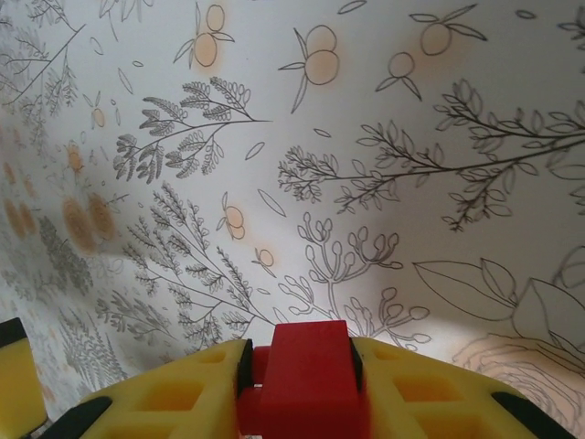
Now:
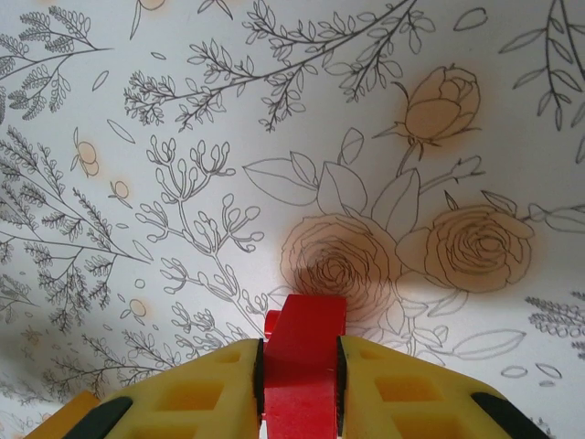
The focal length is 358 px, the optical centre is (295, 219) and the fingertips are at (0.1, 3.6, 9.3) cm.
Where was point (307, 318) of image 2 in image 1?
out of view
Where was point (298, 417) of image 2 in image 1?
out of view
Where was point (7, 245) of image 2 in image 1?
[154, 282]
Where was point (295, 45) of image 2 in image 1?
[508, 137]
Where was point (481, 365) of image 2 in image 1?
out of view
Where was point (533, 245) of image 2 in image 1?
out of view
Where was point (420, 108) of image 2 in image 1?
out of view
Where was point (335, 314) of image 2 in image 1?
out of view
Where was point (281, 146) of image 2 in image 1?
[470, 250]
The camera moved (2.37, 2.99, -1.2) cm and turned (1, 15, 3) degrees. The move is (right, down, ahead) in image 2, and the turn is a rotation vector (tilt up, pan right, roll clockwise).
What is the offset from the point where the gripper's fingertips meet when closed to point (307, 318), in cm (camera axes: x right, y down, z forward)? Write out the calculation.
Same point in image 1: out of view, so can't triangulate
Depth by eye ≈ 10.5 cm
Right of the camera = (x - centre x) × depth / focal length = (307 - 295) × 10.5 / 358 = 0.4 cm
Down from the camera = (y - centre y) × depth / focal length = (318 - 219) × 10.5 / 358 = 2.9 cm
From the fingertips = (right, down, depth) - fingertips = (0.4, 2.9, 10.5) - (0.1, 3.6, 9.3) = (0.3, -0.7, 1.2) cm
Would the fingertips close on that exact spot? maybe
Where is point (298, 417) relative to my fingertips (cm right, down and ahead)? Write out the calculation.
Same point in image 1: out of view, so can't triangulate
Depth by eye ≈ 9.0 cm
Right of the camera = (x - centre x) × depth / focal length = (298 - 295) × 9.0 / 358 = 0.1 cm
Down from the camera = (y - centre y) × depth / focal length = (417 - 219) × 9.0 / 358 = 5.0 cm
From the fingertips = (right, down, depth) - fingertips = (0.1, 5.0, 9.0) - (0.1, 3.6, 9.3) = (0.0, 1.4, -0.3) cm
Would the fingertips close on that exact spot? maybe
